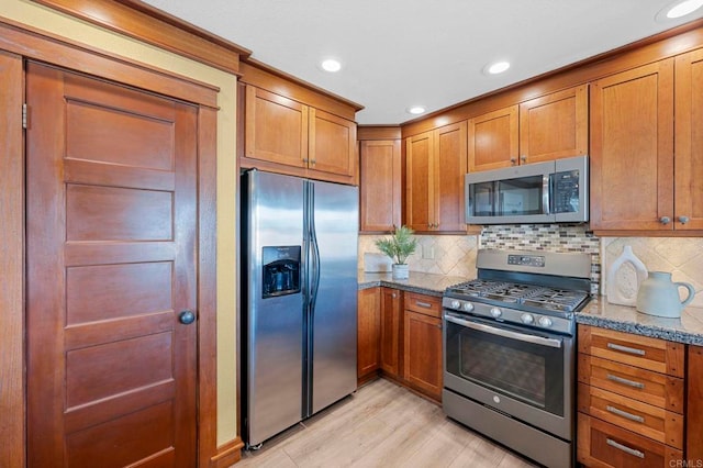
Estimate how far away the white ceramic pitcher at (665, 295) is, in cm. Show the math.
Endpoints: (636, 295), (694, 295)
Physical size ~ 31.3 cm
Size in pixels = 694 - 636 = 58 px
Focal length ~ 300 px
Depth = focal length * physical size / size in pixels = 300 * 31.3 / 58 = 161.9 cm
